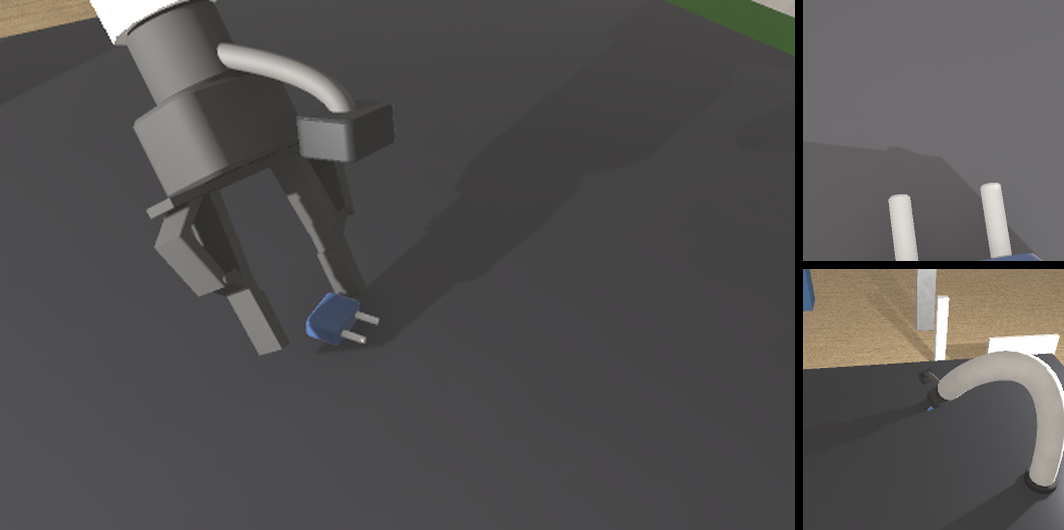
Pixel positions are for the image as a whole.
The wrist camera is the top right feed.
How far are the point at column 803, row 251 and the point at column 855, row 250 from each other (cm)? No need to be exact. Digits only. 1
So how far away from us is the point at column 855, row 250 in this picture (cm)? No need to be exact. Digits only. 12
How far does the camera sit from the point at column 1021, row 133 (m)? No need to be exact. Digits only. 0.13
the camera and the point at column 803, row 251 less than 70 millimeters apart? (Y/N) N
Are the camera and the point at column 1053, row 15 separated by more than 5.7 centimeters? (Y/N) Y
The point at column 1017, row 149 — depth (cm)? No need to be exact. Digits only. 13
